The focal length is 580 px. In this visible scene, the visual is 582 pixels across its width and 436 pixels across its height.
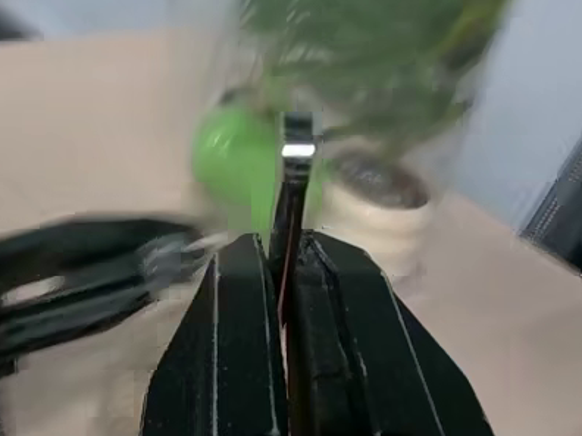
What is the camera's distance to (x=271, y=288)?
7.3cm

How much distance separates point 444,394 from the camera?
65 millimetres

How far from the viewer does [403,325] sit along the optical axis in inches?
2.82

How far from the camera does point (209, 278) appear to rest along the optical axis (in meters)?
0.077

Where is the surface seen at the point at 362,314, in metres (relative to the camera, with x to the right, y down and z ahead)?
(0.008, 0.012, 0.071)

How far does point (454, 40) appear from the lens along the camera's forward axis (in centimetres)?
31.2

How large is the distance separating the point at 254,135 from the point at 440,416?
12.73 inches

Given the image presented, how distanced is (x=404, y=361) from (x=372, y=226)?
331mm

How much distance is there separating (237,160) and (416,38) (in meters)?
0.129

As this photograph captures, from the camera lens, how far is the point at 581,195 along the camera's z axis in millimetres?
672

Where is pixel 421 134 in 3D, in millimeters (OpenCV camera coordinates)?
(77, -50, 358)

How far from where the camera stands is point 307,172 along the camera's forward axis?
2.93 inches

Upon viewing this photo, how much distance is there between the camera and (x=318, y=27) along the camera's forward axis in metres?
0.335

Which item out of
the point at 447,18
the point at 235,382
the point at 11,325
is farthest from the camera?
the point at 447,18

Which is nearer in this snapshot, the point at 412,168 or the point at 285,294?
the point at 285,294

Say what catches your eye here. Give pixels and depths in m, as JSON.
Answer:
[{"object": "spoon", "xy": [287, 184], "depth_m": 0.075}]

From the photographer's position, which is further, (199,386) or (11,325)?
(11,325)
